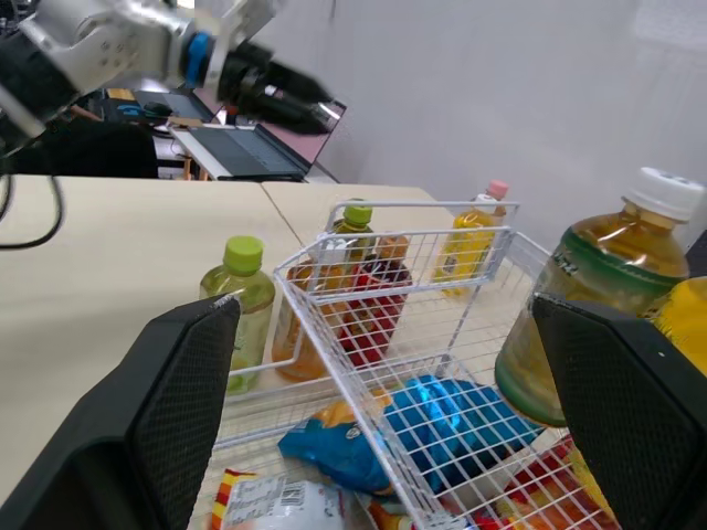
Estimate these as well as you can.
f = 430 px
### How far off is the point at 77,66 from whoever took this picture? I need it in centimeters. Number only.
29.4

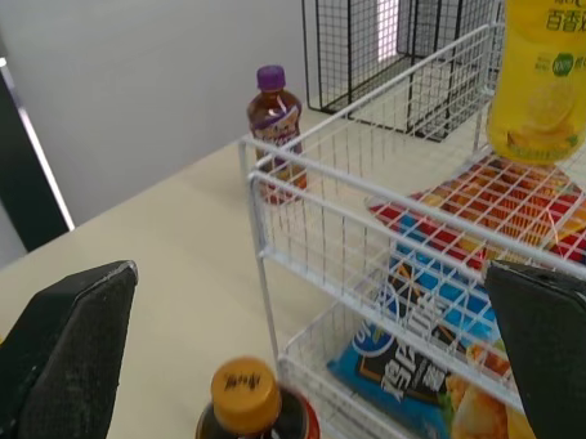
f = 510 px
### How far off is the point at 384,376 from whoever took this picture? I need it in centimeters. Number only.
33.8

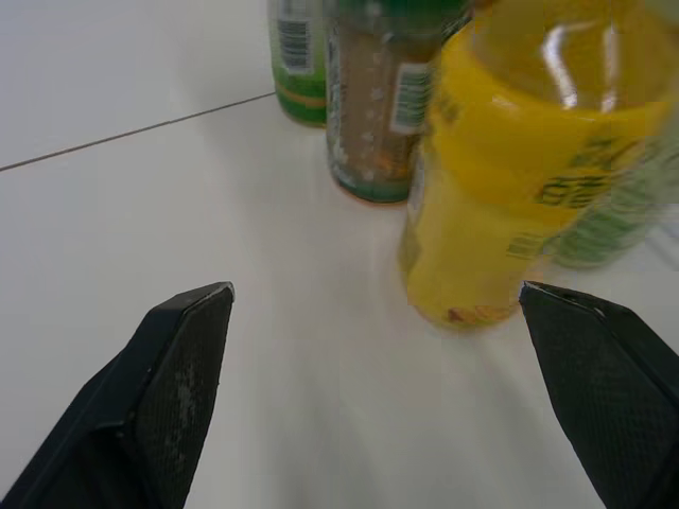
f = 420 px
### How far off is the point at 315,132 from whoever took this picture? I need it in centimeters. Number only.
26.7

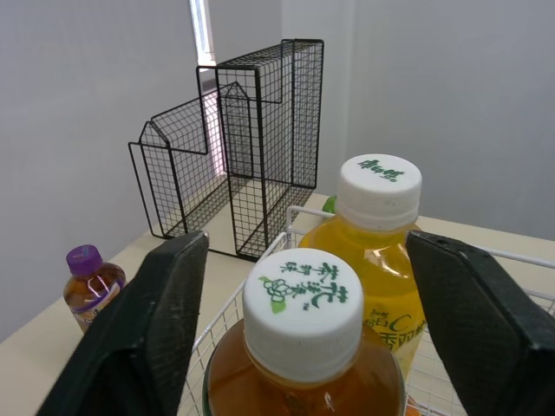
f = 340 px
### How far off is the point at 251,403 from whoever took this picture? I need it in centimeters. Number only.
8.9

